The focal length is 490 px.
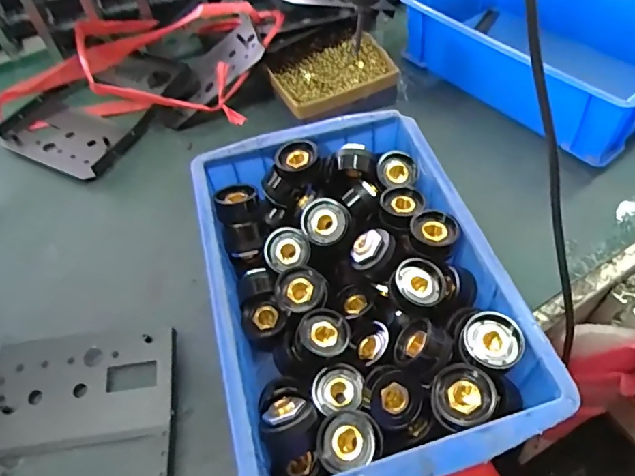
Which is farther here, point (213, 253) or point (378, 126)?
point (378, 126)

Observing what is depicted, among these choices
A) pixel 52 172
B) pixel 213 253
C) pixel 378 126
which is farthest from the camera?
pixel 52 172

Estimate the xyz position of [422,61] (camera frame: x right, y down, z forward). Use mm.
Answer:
(134, -226, 603)

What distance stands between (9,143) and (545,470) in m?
1.101

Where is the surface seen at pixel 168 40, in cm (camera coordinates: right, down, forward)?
(-19.4, -25.9, 62.9)

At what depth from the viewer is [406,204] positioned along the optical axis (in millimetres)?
404

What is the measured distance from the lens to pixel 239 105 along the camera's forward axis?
0.579 m

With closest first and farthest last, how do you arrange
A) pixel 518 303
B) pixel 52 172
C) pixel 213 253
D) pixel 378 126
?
1. pixel 518 303
2. pixel 213 253
3. pixel 378 126
4. pixel 52 172

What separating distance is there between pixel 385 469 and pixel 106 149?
0.447 m

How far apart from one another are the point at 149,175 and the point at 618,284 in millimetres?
490

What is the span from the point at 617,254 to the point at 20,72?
2.419 feet

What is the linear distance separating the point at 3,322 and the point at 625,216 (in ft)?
1.912

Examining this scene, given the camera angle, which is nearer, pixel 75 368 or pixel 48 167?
pixel 75 368

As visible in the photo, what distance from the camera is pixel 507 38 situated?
2.134 feet

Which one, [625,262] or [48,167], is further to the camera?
[48,167]

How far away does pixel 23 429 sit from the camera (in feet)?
1.256

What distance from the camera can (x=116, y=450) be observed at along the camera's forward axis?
1.213 feet

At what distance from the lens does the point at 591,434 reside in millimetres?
1029

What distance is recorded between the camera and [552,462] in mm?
1013

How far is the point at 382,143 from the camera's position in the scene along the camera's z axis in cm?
46.0

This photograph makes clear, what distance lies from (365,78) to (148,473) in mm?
441

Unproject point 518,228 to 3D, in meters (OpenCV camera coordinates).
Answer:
(0.199, -0.010, 0.473)

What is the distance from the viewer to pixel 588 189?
1.587 feet
